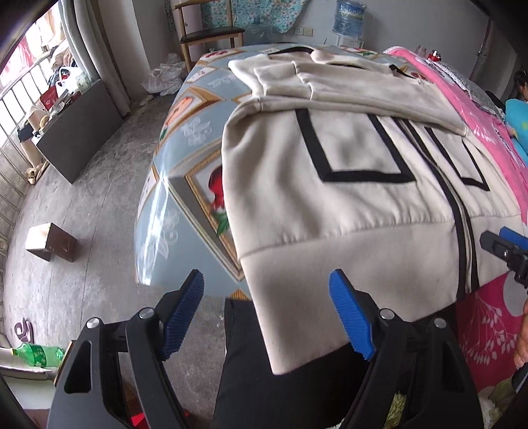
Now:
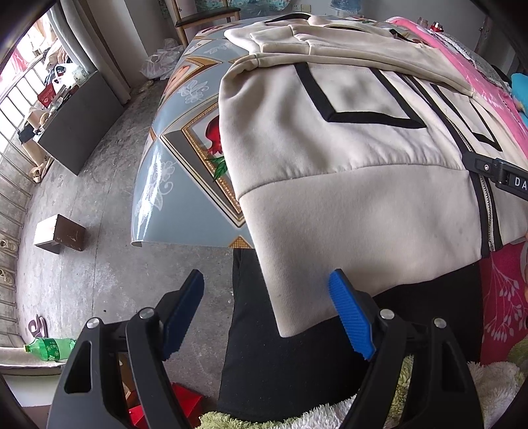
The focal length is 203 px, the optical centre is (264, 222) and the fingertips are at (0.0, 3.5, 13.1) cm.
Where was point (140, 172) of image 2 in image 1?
[143, 209]
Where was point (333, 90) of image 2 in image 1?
[330, 143]
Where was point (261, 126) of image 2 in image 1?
[261, 185]
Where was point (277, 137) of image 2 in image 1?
[276, 198]
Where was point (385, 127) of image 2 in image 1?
[376, 187]
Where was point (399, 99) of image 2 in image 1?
[392, 150]
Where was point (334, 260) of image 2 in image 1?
[319, 314]
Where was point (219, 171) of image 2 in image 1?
[222, 227]
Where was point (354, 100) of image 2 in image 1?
[349, 156]
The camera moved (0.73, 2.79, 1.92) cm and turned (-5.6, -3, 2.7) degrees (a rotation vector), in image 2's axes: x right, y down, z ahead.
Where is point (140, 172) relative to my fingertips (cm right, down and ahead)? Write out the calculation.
Match in image 1: (143, 209)
Lens distortion: too large to triangulate
Estimated depth ≈ 18.3 cm
Right of the camera ≈ -13.2 cm
Down from the camera ≈ -5.3 cm
Offset = (right, down, depth) - fingertips = (-13.2, -5.3, 18.3) - (0.0, 3.5, 13.1) = (-13.2, -8.8, 5.2) cm
Would closing now pinch that exact spot? no
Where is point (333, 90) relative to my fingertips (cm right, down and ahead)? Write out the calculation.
Match in image 1: (330, 143)
Lens distortion: too large to triangulate
Estimated depth ≈ 16.6 cm
Right of the camera ≈ 7.0 cm
Down from the camera ≈ -13.4 cm
Offset = (right, down, depth) - fingertips = (7.0, -13.4, 16.6) - (0.0, 3.5, 13.1) = (7.0, -16.9, 3.5) cm
Would closing now pinch that exact spot? no
